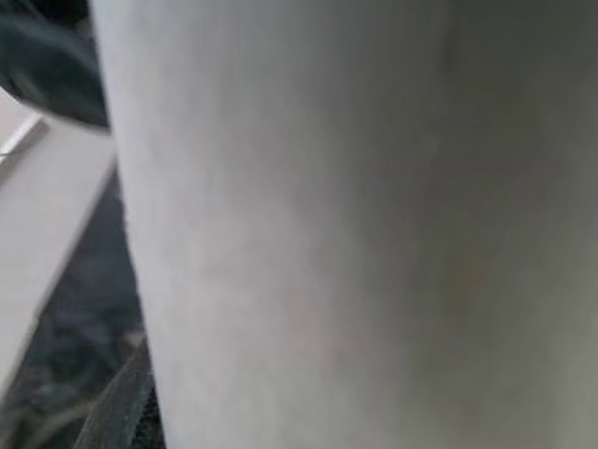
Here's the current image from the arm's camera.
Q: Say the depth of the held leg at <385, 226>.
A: 46 millimetres
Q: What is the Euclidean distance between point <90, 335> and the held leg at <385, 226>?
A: 240 millimetres
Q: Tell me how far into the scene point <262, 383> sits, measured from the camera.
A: 53 millimetres
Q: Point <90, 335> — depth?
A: 252 millimetres
